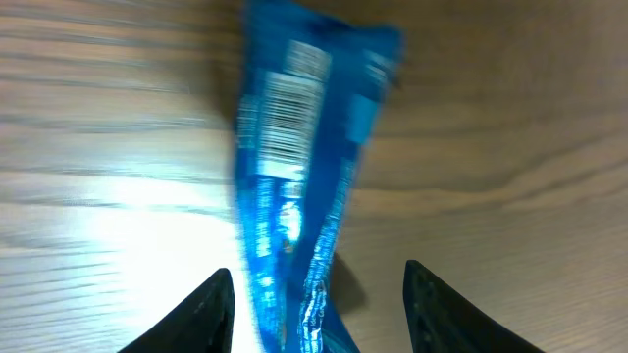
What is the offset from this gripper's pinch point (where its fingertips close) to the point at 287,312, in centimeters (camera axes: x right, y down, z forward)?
(-1.1, 2.9, 5.2)

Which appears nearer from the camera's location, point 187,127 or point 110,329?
point 187,127

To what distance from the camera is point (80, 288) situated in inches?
5.62

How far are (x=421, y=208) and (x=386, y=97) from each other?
68mm

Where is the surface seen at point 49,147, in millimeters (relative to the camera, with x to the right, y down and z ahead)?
(-100, -11, 120)

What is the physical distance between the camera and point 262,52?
12.0 cm

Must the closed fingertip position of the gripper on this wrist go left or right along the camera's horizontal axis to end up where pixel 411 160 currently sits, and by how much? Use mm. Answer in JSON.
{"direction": "right", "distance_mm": 53}

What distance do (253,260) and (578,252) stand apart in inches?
9.61

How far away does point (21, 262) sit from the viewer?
13.2 centimetres

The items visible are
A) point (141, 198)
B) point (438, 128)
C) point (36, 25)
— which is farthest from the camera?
point (438, 128)

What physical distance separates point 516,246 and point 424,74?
0.143 m

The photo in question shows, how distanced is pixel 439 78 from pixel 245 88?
0.093 m

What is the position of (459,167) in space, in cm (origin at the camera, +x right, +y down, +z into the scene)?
(8.3, -0.4, 17.7)

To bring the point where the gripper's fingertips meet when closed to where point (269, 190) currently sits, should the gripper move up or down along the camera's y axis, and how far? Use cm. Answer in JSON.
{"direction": "up", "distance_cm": 2.8}

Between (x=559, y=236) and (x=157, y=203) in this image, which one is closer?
(x=157, y=203)

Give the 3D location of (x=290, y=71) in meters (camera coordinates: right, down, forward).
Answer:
(-0.008, -0.040, 0.122)

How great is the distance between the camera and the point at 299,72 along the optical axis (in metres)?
0.122

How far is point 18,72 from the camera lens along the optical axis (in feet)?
0.361

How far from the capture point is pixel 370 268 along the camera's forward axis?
185 millimetres

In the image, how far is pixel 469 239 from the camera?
0.199 metres

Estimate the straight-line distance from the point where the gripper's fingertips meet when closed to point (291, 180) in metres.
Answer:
0.050

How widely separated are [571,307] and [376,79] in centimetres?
26.6

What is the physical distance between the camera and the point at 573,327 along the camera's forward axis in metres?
0.269

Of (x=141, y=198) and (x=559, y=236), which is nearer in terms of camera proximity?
(x=141, y=198)

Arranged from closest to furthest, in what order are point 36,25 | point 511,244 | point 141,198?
point 36,25 < point 141,198 < point 511,244

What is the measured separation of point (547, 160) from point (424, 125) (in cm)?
9.5

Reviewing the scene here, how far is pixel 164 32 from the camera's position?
0.118 m
